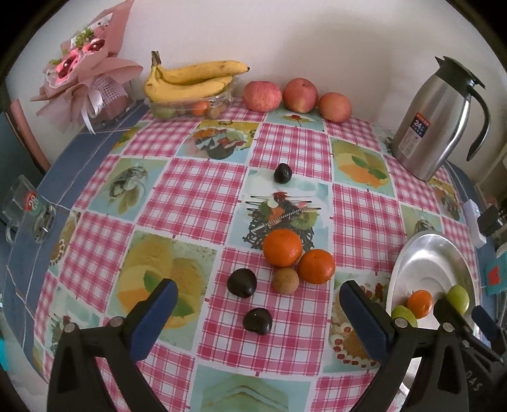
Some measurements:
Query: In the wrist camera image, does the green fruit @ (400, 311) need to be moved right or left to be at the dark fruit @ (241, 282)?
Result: left
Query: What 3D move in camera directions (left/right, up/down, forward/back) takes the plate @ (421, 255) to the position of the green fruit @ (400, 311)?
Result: 8 cm left / 5 cm down / 5 cm back
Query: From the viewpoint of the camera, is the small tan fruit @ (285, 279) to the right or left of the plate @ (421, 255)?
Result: left
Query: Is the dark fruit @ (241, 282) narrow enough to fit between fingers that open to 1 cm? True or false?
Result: false
